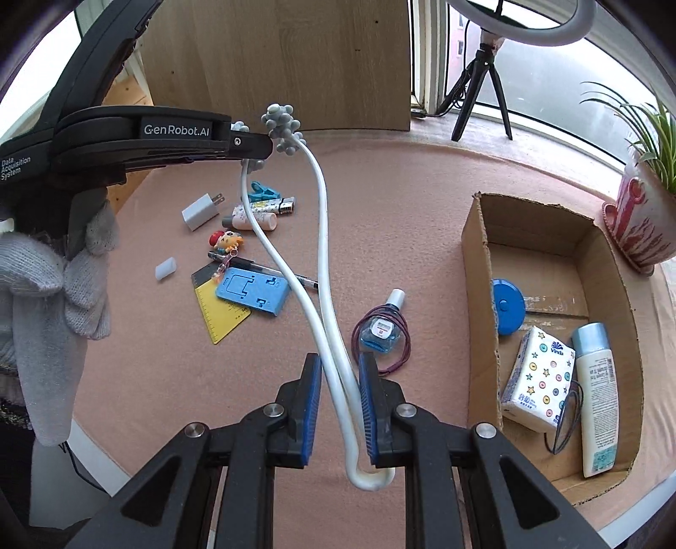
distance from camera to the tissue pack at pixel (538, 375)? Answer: 14.4 centimeters.
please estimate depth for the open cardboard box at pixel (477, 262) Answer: 18.7 centimeters.
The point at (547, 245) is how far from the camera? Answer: 21.6 centimeters.
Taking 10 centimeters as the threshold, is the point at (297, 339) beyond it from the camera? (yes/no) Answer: Yes.
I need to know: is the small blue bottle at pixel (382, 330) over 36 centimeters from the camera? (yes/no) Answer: No.
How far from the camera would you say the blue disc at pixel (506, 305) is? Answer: 18.7 centimeters.
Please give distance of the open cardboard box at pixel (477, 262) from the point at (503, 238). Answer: 7.9 centimeters.
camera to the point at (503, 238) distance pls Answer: 22.8 centimeters.
